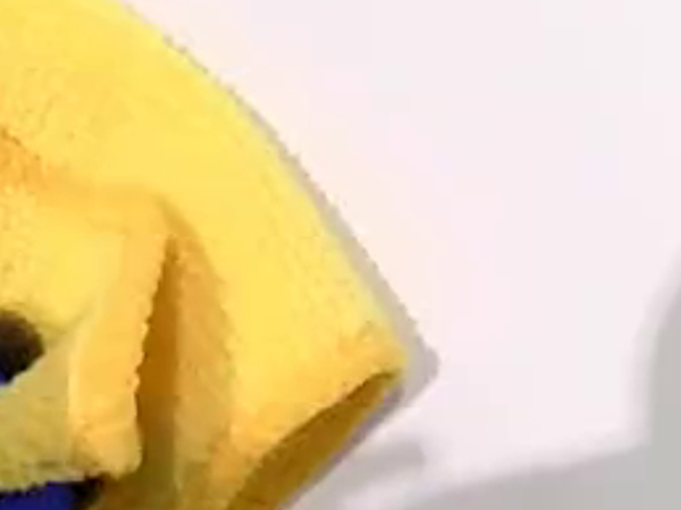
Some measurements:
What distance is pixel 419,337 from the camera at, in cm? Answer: 14.9 centimetres
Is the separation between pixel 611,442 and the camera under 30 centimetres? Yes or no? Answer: yes
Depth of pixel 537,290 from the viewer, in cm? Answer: 14.4 centimetres
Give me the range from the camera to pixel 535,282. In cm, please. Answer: 14.4 centimetres
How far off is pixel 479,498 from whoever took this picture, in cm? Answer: 15.4 centimetres
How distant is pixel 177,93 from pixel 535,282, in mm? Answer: 47 millimetres
